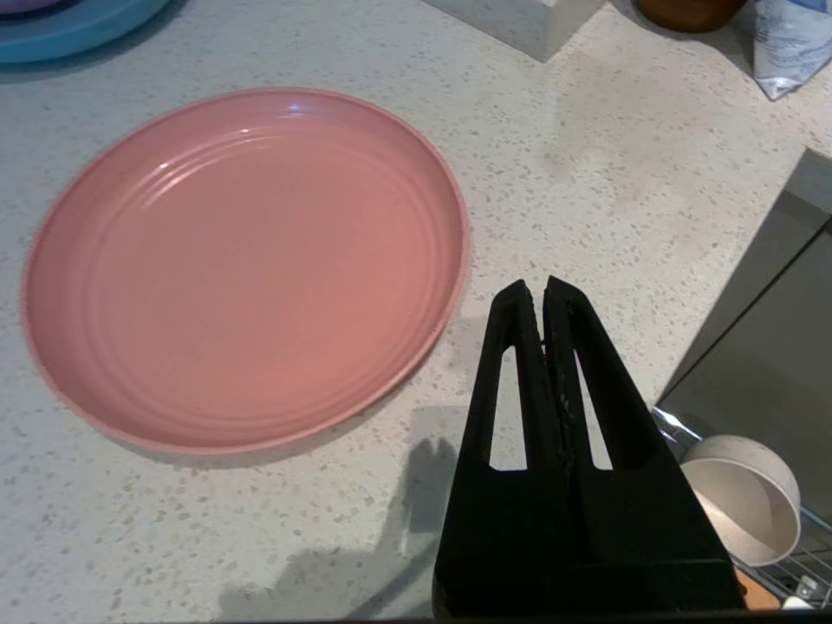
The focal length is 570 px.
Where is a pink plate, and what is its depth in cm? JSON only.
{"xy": [241, 269], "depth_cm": 29.0}
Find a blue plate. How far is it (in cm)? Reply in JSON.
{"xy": [40, 27], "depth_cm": 34.7}
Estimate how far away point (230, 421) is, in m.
0.254
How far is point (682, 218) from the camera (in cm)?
31.6
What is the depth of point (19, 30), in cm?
34.4
